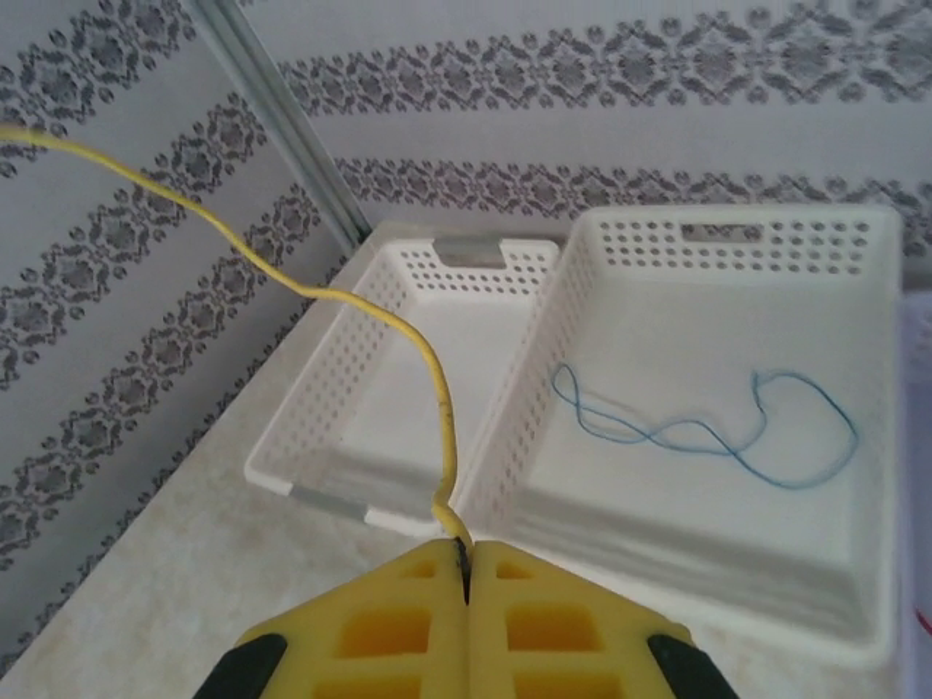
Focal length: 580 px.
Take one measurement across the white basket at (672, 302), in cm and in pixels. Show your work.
Real size ≈ 25.6 cm
Edges: (491, 428), (897, 436)
Size in the image = √((897 - 491)² + (436 - 428)²) = 406 px
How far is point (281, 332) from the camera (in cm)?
80.5
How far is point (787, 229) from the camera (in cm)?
47.3
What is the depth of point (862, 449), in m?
0.397
